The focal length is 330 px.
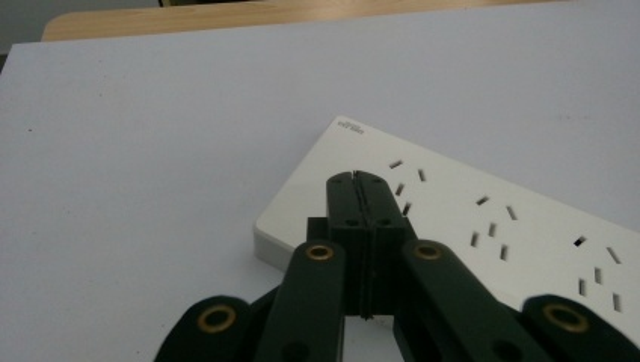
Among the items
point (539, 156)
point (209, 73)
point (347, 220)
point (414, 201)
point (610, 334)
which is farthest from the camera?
point (209, 73)

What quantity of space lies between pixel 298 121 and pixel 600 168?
0.20 metres

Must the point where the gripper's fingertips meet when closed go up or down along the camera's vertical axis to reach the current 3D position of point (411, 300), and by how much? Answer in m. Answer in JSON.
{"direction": "down", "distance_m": 0.018}

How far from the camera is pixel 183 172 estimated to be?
0.18m

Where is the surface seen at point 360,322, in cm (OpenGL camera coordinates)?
(1.6, -5.7, -13.1)

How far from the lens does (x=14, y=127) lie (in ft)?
0.63

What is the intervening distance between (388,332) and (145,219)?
12.6 cm

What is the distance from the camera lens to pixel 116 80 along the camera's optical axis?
0.23 meters

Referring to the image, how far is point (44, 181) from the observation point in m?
0.17

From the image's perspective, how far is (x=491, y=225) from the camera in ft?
0.48

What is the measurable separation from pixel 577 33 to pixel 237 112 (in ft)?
1.16

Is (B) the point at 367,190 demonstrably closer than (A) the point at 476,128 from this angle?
Yes

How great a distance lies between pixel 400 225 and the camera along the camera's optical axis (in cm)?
7.9

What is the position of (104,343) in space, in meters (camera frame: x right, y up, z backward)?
(-0.085, -0.064, -0.127)

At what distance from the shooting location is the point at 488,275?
131 mm

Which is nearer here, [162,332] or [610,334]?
[610,334]

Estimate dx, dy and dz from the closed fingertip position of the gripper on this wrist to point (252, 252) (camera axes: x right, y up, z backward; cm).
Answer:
(-4.2, -2.6, -4.2)

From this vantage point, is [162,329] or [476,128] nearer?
[162,329]

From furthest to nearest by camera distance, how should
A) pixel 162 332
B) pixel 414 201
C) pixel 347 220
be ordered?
1. pixel 414 201
2. pixel 162 332
3. pixel 347 220

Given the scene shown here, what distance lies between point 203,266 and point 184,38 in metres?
0.20

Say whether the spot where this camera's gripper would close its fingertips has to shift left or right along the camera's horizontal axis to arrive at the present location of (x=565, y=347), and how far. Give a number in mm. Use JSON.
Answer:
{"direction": "right", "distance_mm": 29}

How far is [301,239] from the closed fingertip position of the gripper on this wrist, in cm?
3.2

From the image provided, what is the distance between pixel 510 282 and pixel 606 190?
126 millimetres

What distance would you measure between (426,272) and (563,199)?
0.18 m

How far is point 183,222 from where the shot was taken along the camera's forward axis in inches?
6.40

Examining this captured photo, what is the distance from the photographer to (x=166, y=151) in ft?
0.62

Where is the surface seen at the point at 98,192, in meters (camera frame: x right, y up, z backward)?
(-0.115, -0.006, -0.169)
